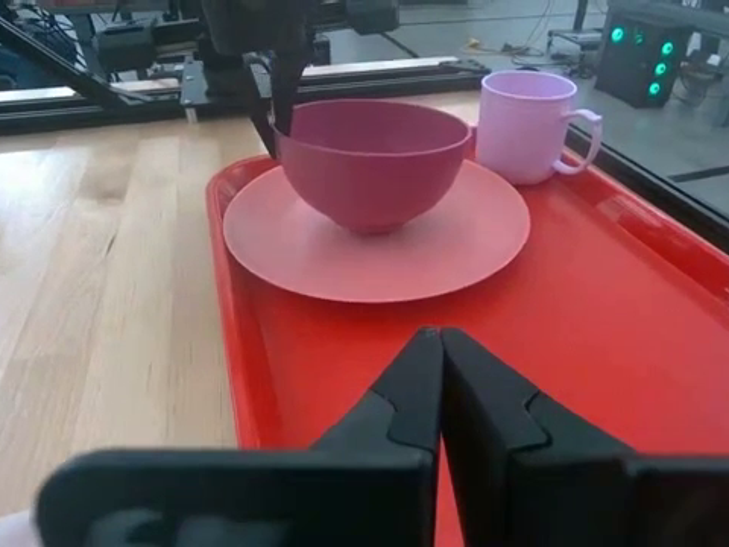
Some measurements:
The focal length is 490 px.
1. Depth of the spot at x=640, y=135 from the viewer in centimeters? Answer in JSON.
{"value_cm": 318.0}
2. How far back from the lens is the spot at x=210, y=283 in centimeters? Answer in JSON.
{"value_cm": 37.5}
3. Would you say the spot at x=219, y=359 or the spot at x=620, y=53 is farther from the camera? Answer in JSON.
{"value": "spot at x=620, y=53"}
4. Quick one: the spot at x=351, y=193 or the spot at x=684, y=394, which is farther out from the camera? Answer in JSON.
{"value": "spot at x=351, y=193"}
5. Quick check: how far is the spot at x=219, y=359 from the spot at x=178, y=34 in centimeters? Answer in JSON.
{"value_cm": 20.8}
